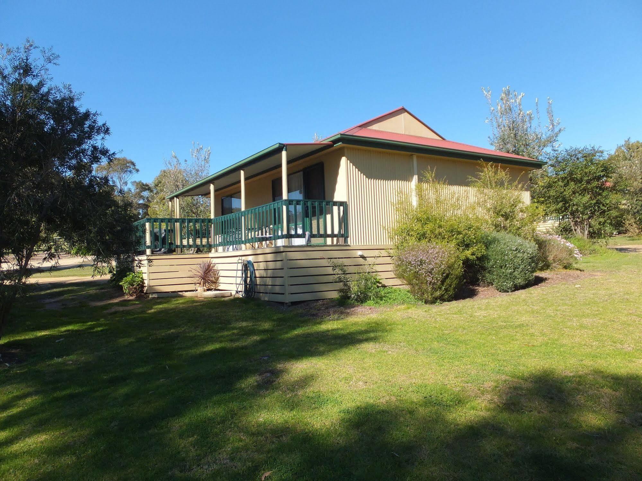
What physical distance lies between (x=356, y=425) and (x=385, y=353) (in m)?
2.09

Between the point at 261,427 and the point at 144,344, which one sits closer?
the point at 261,427

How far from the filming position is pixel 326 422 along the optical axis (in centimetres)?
369

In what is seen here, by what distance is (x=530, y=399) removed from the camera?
3863 millimetres

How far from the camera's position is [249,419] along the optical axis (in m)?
3.82

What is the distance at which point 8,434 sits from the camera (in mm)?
3926

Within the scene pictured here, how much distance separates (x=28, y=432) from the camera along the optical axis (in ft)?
13.0

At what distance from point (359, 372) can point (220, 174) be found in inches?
386

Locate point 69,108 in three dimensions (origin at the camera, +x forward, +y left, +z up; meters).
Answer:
(6.65, 3.75, 1.96)

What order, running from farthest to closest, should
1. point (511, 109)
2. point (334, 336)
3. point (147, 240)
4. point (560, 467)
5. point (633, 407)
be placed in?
point (511, 109) → point (147, 240) → point (334, 336) → point (633, 407) → point (560, 467)

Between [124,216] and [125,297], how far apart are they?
6.51 metres

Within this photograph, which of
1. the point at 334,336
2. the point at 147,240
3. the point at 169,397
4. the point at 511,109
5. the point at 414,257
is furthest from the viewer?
the point at 511,109

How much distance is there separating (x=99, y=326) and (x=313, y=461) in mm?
7059

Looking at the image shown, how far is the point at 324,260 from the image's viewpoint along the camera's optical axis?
989 centimetres

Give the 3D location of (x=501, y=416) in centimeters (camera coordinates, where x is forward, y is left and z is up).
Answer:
(360, -145, -142)

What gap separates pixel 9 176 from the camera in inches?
238

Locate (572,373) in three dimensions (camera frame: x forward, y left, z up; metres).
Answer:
(4.43, -2.49, -1.32)

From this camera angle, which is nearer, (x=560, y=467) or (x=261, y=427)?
(x=560, y=467)

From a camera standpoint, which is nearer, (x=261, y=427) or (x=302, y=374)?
(x=261, y=427)

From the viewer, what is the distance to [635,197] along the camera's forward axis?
2906cm

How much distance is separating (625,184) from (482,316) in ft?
45.6

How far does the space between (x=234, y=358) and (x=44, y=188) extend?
358 cm

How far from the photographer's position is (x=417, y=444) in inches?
127
